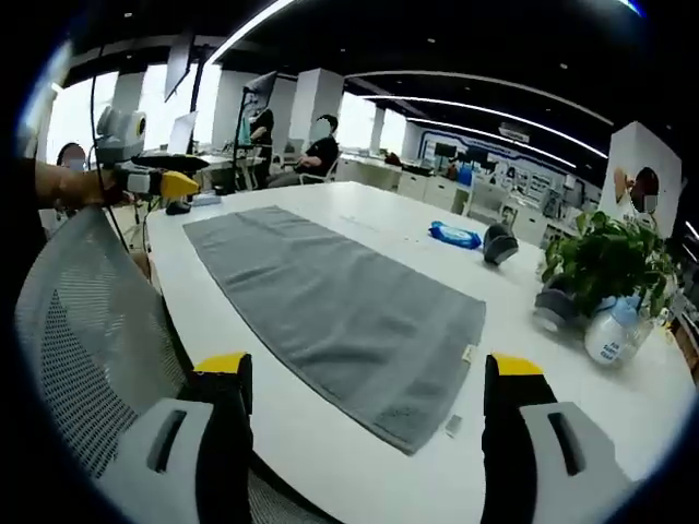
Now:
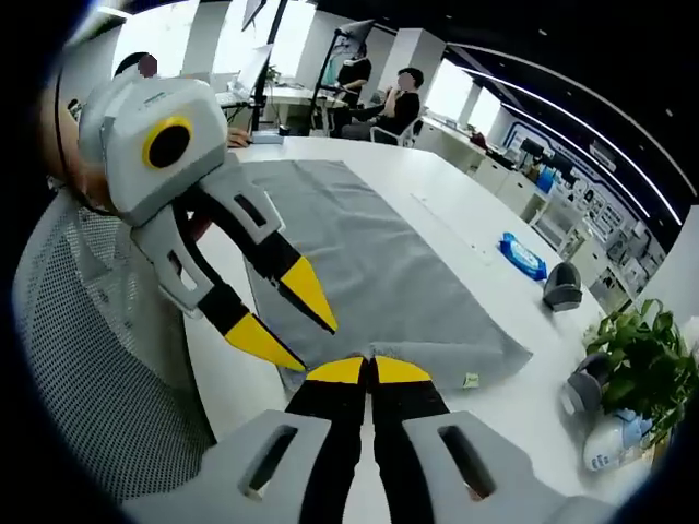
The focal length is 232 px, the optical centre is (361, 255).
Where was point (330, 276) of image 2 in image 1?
[294, 283]
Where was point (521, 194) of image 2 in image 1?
[445, 194]
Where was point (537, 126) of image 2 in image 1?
[445, 128]
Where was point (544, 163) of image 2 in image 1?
[460, 160]
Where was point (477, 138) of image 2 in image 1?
[391, 158]
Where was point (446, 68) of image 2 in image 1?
[348, 100]
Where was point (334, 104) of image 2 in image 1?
[254, 161]
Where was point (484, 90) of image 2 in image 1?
[387, 111]
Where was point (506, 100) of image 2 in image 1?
[410, 115]
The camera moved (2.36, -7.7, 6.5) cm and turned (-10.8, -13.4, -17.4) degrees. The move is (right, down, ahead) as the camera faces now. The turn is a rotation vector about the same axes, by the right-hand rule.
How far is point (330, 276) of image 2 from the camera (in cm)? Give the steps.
Match in image 1: (294, 283)
Lens distortion: small
Corrected for the turn = (294, 283) rotated by (10.8, 13.4, 17.4) degrees = (351, 227)
Disparity in y = 227 - 276 = -49 px
Pixels from centre = 227 - 255 = -28 px
Depth = (focal length × move down - pixels from centre × move ahead) / disparity = (232 × (-7.7) - (-28) × 6.5) / (-49) = (-1786.4 - (-182)) / (-49) = -1604.4 / (-49) = 32.7 cm
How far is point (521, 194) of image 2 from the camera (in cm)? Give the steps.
Match in image 1: (445, 194)
Lens distortion: too large to triangulate
Depth by eye ≈ 208.9 cm
